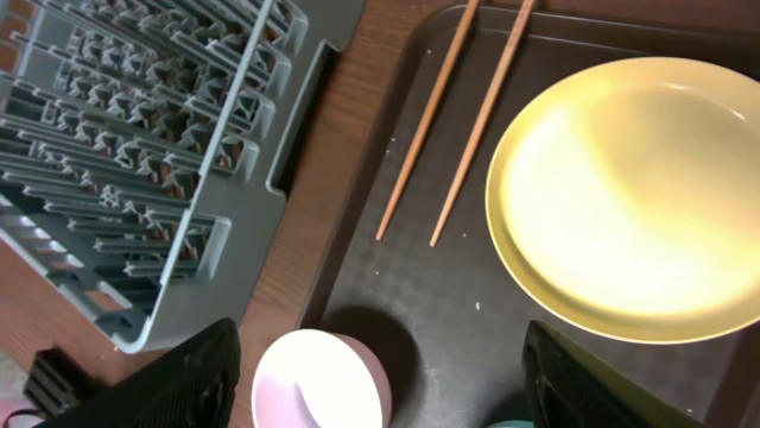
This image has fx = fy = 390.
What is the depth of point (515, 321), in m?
0.283
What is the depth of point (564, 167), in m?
0.279
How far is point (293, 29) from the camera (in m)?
0.330
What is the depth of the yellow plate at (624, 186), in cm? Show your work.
True size ≈ 18.3 cm
Opposite edges: (622, 61), (622, 339)
Apparent size = 339 − 61 = 278 px
Distance from the camera = focal length × true size / apparent size = 390 × 18.3 / 278 = 25.7 cm
